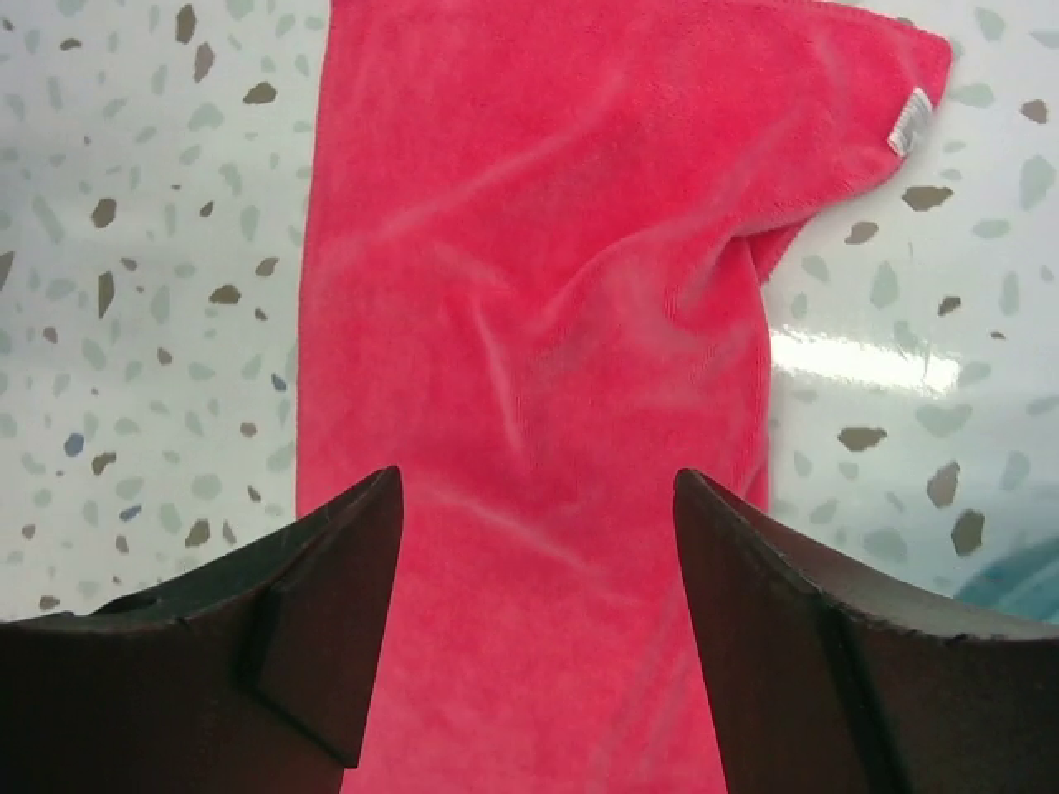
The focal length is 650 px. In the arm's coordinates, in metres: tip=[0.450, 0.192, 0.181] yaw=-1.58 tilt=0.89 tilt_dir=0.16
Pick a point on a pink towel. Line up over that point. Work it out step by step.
Pink towel: at (565, 189)
Spot straight below the gripper: (609, 445)
Error right in the image ≈ -0.021 m
Error up in the image ≈ 0.121 m
Image right, in the arm's axes = (cos(yaw), sin(yaw)) = (cos(-1.58), sin(-1.58)) = (-0.009, -1.000)
Image up, in the arm's axes = (-sin(yaw), cos(yaw)) = (1.000, -0.009)
Move = error right · image right + error up · image up = -0.021 · (-0.009, -1.000) + 0.121 · (1.000, -0.009) = (0.121, 0.020) m
Goal = tip + move = (0.450, 0.192) + (0.121, 0.020) = (0.571, 0.212) m
Length of the move = √(0.121² + 0.020²) = 0.123 m
Already lined up (within 0.02 m)? 0.123 ≥ 0.02, so no
